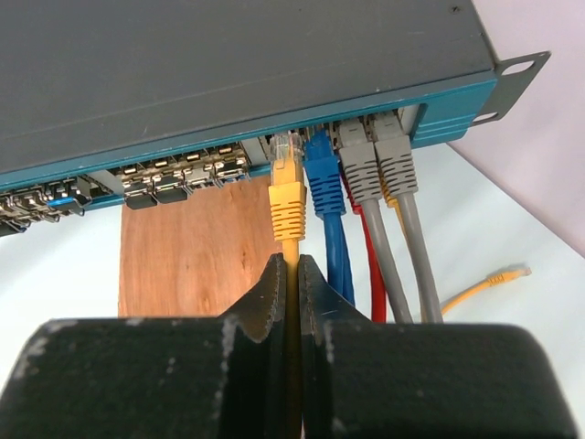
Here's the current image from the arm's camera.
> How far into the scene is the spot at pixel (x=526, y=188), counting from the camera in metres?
Roughly 0.402 metres.
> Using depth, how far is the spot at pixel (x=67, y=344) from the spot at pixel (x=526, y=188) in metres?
Roughly 0.452 metres.
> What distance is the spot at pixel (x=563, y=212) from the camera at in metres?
Roughly 0.381 metres.
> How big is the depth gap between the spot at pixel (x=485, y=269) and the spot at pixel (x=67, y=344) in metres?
Roughly 0.374 metres.
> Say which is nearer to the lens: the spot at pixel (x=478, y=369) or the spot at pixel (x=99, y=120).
The spot at pixel (x=478, y=369).
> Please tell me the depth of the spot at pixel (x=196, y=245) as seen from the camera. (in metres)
Roughly 0.435 metres.
